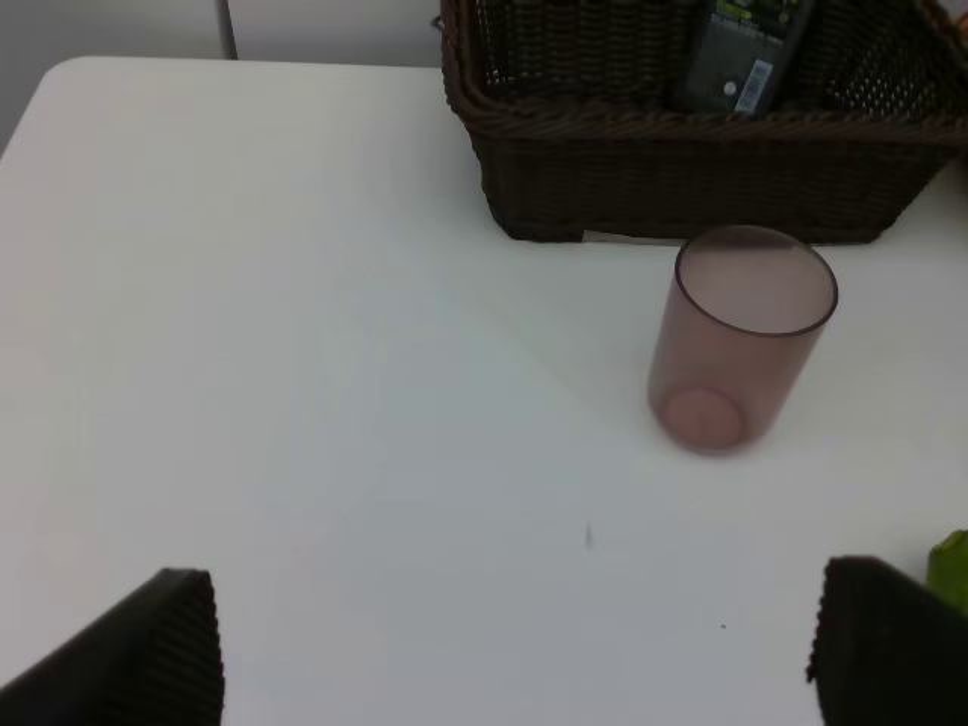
Question: Split the photo with one vertical cut so the mauve cup and the green fruit at (940, 570) land in different parts: is the mauve cup in the left or right part?
Options: right | left
Answer: left

Question: To push the green fruit at (940, 570) toward the mauve cup, which side of the green fruit at (940, 570) does my hand go on, right or left, from the camera's view?
Options: right | left
Answer: right

Question: Rotating the picture 90 degrees counterclockwise, which would sit farther left, the green fruit at (940, 570) or the mauve cup?
Options: the green fruit | the mauve cup
Answer: the mauve cup

